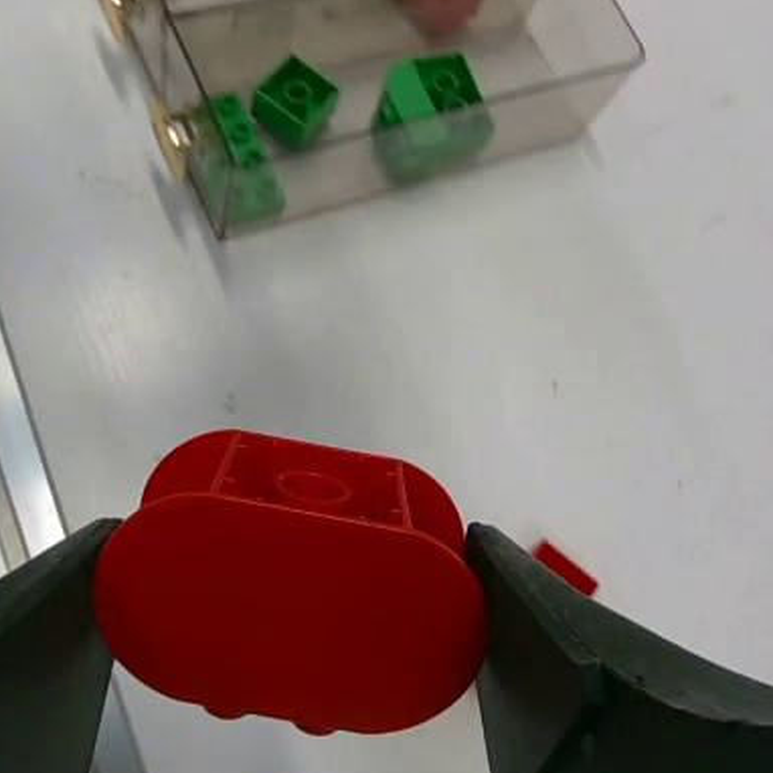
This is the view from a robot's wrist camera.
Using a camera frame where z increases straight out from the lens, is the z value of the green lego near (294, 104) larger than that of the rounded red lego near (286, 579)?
yes
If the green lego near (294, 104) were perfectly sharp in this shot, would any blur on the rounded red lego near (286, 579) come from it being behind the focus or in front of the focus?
in front of the focus
